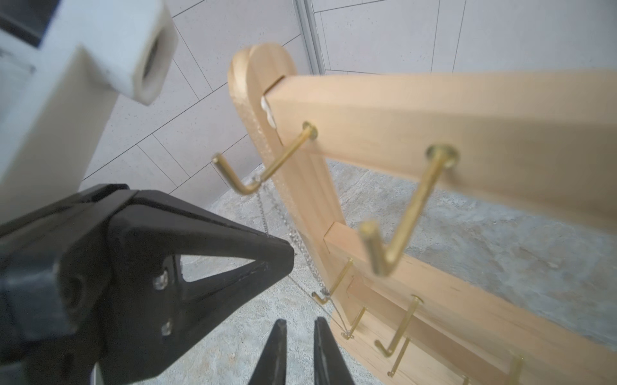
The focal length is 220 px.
<question>For alignment with the gold hook seen at (309, 130), how should the TCP move across and up or down in its own frame? Give it in cm.</question>
<answer>right 0.3 cm; up 7.6 cm</answer>
<question>Could you estimate how far the gold hook seen at (309, 130) is from the camera? Give it in cm.</question>
<answer>7.2 cm</answer>
